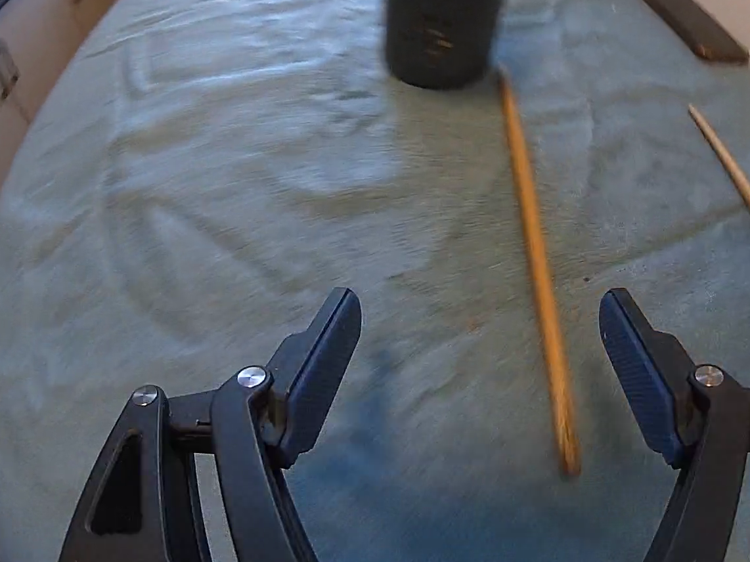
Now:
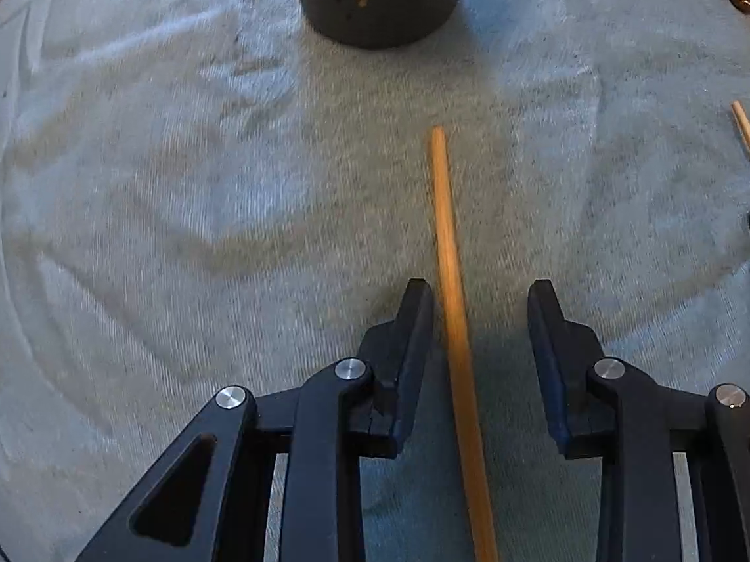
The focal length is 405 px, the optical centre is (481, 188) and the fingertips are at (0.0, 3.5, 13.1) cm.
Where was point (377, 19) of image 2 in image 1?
[442, 68]
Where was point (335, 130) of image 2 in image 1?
[414, 133]
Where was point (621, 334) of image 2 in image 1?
[627, 261]
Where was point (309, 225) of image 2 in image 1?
[401, 185]
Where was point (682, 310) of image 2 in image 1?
[673, 248]
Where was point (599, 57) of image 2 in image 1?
[591, 95]
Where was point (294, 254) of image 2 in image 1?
[390, 203]
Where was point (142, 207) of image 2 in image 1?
[263, 175]
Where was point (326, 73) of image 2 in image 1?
[405, 101]
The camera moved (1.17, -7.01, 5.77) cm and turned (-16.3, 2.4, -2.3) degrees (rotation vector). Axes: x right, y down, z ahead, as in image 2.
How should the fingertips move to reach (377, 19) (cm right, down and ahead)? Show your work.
Same point in image 1: (442, 68)
Lens distortion: large, but it mostly cancels out here
Without the rotation = (442, 68) rotated by (16.3, -2.4, 2.3) degrees = (426, -76)
Parallax in y = -76 − 19 = -95 px
Pixels from centre = -76 − 188 = -264 px
Depth = (focal length × move down − pixels from centre × move ahead) / parallax = (405 × (-7.01) − (-264) × 5.77) / (-95) = (-2839.05 − (-1523.28)) / (-95) = -1315.77 / (-95) = 13.9 cm
Right of the camera ≈ -3.9 cm
Down from the camera ≈ -6.3 cm
Offset = (right, down, depth) − fingertips = (-3.9, -6.3, 13.9) − (0.0, 3.5, 13.1) = (-3.9, -9.8, 0.8) cm
Between the fingers? no
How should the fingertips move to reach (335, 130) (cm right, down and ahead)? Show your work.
Same point in image 1: (414, 133)
Lens distortion: small
Without the rotation = (414, 133) rotated by (16.3, -2.4, 2.3) degrees = (395, 3)
Parallax in y = 3 − 130 = -127 px
Pixels from centre = 3 − 188 = -185 px
Depth = (focal length × move down − pixels from centre × move ahead) / parallax = (405 × (-7.01) − (-185) × 5.77) / (-127) = (-2839.05 − (-1067.45)) / (-127) = -1771.6 / (-127) = 13.9 cm
Right of the camera ≈ -5.3 cm
Down from the camera ≈ -2.1 cm
Offset = (right, down, depth) − fingertips = (-5.3, -2.1, 13.9) − (0.0, 3.5, 13.1) = (-5.3, -5.6, 0.8) cm
Between the fingers? no
